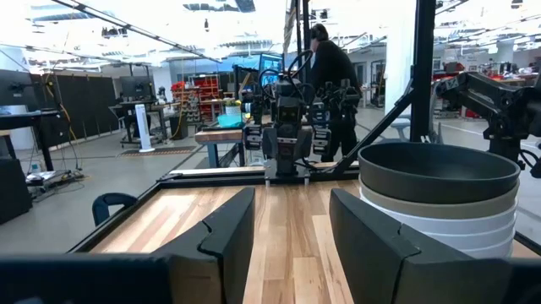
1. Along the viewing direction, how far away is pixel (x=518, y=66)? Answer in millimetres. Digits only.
4401
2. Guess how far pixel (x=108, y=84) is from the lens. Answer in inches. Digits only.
216.2
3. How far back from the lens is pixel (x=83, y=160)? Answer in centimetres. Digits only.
480.2
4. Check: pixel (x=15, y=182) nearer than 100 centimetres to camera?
no
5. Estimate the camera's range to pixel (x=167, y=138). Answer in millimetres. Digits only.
5902
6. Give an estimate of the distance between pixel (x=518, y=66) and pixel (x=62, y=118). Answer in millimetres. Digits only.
7013
